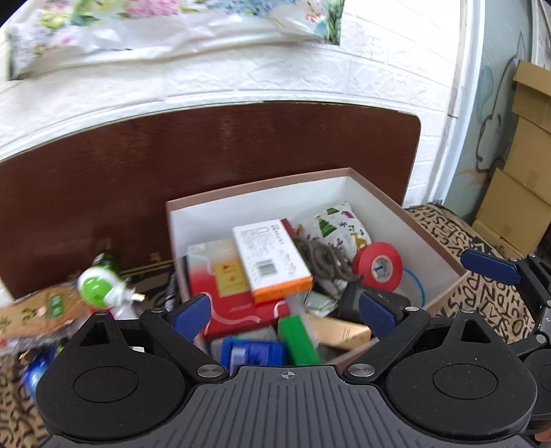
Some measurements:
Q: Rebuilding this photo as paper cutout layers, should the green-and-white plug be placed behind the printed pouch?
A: no
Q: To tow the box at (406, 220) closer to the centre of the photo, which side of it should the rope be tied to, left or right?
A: left
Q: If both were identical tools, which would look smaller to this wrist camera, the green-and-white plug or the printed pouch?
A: the printed pouch
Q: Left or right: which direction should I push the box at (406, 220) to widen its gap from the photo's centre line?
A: right
